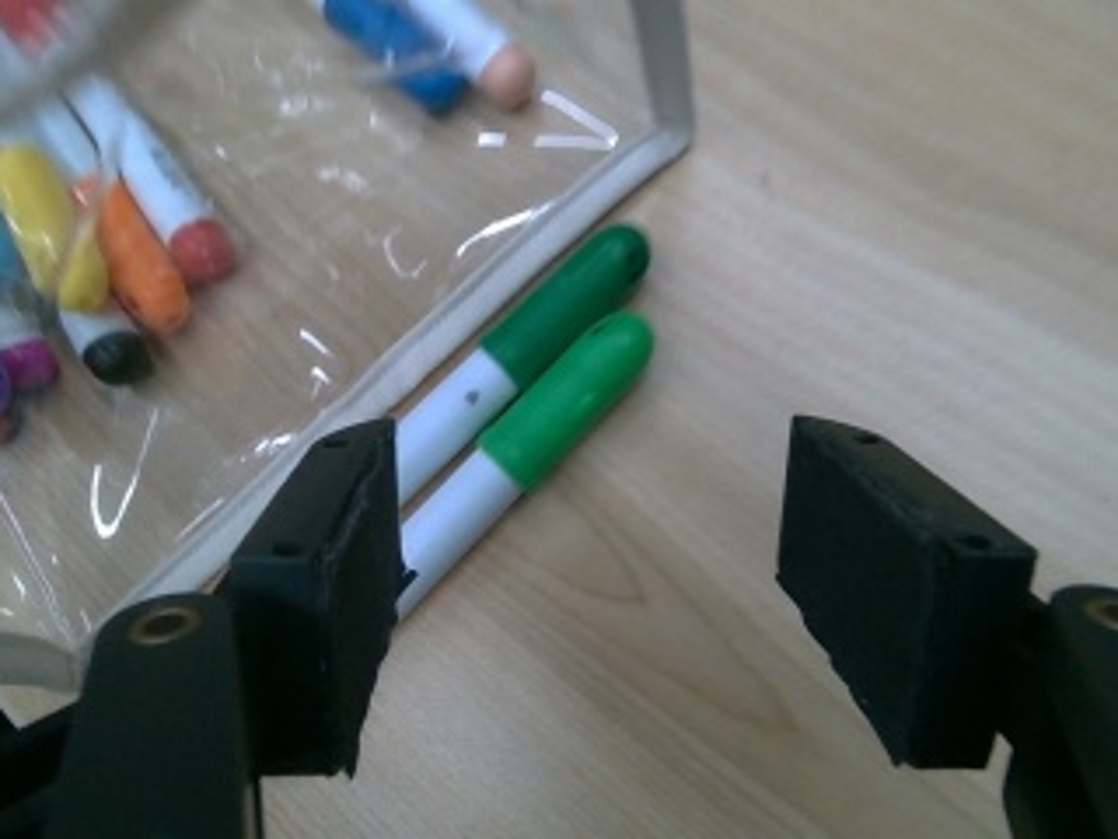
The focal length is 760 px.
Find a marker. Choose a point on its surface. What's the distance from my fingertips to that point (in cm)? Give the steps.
Where the fingertips would meet: at (586, 463), depth ≈ 11.2 cm
Marker: at (571, 396), depth ≈ 16.8 cm
Ahead = object depth − fingertip depth = 16.8 − 11.2 = 5.6 cm
Right of the fingertips ≈ 0.1 cm
Down from the fingertips ≈ -1.1 cm
Straight-line distance = √(ahead² + right² + down²) = √(5.6² + 0.1² + (-1.1)²) = 5.7 cm
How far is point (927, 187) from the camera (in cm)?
18.5
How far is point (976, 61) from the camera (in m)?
0.192
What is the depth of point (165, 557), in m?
0.183
